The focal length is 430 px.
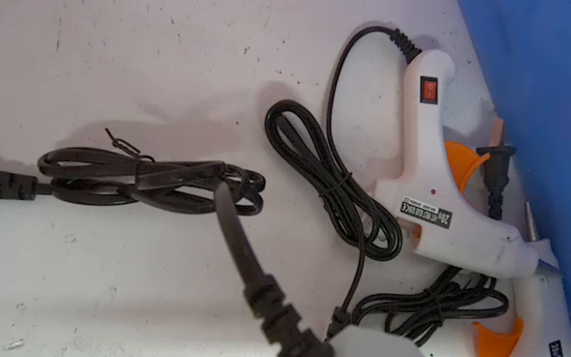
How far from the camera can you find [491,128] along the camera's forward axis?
0.878 feet

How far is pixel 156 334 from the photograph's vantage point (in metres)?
0.215

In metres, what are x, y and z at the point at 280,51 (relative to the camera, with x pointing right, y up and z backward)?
(-0.001, 0.066, -0.249)

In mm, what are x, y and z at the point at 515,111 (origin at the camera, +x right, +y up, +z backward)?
(142, 39, -250)

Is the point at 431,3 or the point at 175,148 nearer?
the point at 175,148

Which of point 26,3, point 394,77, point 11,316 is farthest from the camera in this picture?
point 394,77

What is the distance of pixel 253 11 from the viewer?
0.250m

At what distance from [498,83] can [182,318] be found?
0.223 metres

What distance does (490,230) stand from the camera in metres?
0.225

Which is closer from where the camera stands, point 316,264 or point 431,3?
point 316,264

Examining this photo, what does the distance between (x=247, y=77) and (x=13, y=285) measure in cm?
14.2

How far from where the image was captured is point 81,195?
0.212 metres

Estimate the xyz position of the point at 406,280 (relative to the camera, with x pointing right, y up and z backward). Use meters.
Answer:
(0.072, -0.056, -0.243)

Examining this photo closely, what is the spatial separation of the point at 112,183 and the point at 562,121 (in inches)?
9.00

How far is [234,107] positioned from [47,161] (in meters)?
0.088

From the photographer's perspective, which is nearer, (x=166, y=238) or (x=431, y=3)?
(x=166, y=238)

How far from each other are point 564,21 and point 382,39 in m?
0.101

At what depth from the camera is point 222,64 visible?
0.793ft

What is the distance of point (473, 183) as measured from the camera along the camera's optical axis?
25.9 cm

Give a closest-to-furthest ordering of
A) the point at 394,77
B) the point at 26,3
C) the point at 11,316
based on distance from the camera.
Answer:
1. the point at 11,316
2. the point at 26,3
3. the point at 394,77

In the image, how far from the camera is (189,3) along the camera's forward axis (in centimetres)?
24.4

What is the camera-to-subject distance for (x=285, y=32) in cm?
25.1

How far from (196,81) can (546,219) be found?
0.220 m
